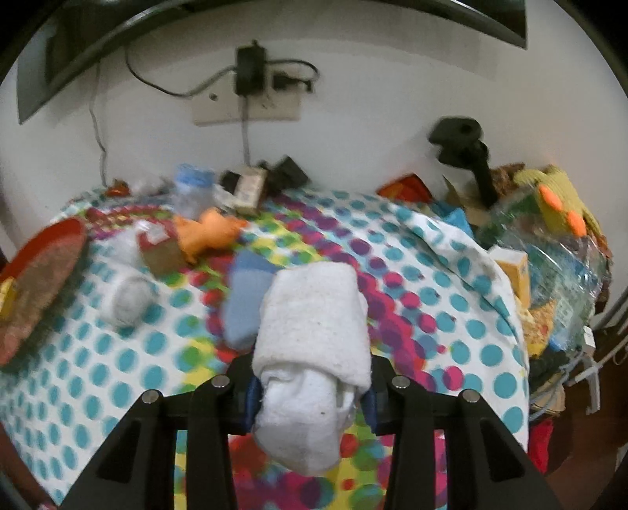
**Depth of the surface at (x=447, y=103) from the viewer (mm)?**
about 246 millimetres

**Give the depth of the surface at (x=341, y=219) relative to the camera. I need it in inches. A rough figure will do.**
about 12 inches

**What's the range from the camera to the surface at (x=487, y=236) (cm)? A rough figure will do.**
about 29 centimetres

